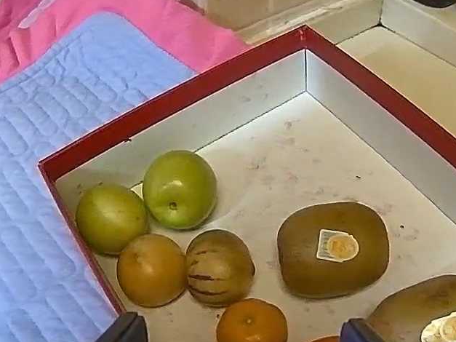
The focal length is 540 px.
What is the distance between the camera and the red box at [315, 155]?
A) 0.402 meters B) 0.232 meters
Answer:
A
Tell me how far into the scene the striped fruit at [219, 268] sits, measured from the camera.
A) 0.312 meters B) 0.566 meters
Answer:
A
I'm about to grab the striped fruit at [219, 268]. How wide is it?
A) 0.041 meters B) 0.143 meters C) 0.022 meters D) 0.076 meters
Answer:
A
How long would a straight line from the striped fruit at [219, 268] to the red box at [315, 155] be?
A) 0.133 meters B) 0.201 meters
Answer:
A
